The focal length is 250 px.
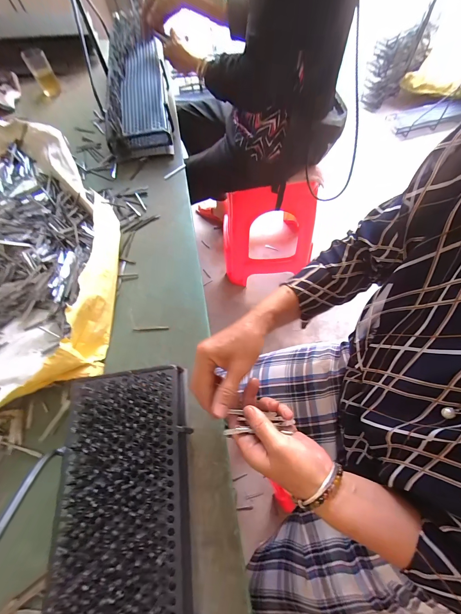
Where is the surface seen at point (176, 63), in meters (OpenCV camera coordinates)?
(-0.130, -0.623, 0.769)

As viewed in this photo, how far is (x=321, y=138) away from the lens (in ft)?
2.517

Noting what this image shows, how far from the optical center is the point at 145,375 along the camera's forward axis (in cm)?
35.3

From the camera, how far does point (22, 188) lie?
709mm

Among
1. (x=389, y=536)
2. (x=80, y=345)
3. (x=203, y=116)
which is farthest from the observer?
(x=203, y=116)

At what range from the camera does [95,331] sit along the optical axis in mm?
448

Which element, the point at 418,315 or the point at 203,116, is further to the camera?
the point at 203,116

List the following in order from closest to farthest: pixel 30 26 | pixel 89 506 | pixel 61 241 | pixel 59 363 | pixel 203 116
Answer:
1. pixel 89 506
2. pixel 59 363
3. pixel 61 241
4. pixel 203 116
5. pixel 30 26

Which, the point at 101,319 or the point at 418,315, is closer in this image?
the point at 418,315

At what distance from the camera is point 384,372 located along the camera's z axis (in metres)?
0.274

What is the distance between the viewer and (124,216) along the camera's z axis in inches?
24.42

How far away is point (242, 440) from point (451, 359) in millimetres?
218

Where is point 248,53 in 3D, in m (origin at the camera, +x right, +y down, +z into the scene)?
(0.045, -0.504, 0.587)

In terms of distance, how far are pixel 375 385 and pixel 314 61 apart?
2.387 feet

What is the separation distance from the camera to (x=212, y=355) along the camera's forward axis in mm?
289

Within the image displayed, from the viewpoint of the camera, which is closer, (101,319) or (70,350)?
(70,350)

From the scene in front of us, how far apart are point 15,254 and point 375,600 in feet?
2.673

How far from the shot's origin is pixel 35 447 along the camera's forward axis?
1.248 feet

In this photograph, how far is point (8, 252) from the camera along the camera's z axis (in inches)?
20.73

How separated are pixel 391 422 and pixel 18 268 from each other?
26.33 inches

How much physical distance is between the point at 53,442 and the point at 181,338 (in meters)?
0.244

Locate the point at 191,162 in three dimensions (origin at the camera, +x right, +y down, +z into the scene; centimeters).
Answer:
(-10.8, -42.4, 85.3)

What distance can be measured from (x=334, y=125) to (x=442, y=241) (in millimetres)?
717
